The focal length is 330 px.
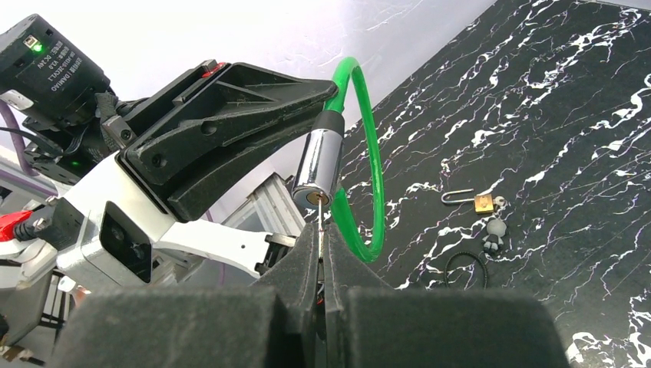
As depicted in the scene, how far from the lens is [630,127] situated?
0.481 m

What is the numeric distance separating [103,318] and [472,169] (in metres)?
0.608

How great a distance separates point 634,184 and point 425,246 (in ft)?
0.947

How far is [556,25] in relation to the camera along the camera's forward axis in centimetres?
64.4

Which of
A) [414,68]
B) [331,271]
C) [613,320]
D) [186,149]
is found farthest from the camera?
[414,68]

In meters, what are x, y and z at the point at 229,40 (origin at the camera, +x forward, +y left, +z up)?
(0.610, 0.177, 0.271)

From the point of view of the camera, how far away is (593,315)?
0.393 meters

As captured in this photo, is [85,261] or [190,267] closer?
[85,261]

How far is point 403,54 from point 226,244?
586mm

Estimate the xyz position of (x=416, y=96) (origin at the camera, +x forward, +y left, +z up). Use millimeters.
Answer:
(733, -200, 201)

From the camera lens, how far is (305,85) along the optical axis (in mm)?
210

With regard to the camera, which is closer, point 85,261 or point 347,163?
point 85,261

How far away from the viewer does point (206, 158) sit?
0.687 feet

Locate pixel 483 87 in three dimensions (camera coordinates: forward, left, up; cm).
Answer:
(65.6, -31.2, 19.9)

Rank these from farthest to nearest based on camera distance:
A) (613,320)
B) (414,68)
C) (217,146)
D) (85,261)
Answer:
(414,68)
(613,320)
(217,146)
(85,261)

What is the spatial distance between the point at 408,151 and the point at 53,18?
62.8cm

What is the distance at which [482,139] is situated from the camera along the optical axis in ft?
1.951

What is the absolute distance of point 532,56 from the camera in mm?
634

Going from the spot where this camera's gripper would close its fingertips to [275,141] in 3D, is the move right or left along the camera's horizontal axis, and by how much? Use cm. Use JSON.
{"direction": "left", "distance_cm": 3.0}

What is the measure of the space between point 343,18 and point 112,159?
1.986ft

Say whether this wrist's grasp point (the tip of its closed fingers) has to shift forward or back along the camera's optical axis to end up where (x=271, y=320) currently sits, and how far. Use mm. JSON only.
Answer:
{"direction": "back", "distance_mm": 112}

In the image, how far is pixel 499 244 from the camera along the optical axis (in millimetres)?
479

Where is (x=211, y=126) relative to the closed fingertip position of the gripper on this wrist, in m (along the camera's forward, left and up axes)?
(0.044, 0.065, 0.054)

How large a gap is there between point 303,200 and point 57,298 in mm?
3094

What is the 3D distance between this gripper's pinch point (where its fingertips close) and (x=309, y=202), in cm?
1.8

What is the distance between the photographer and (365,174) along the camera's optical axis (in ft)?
2.262
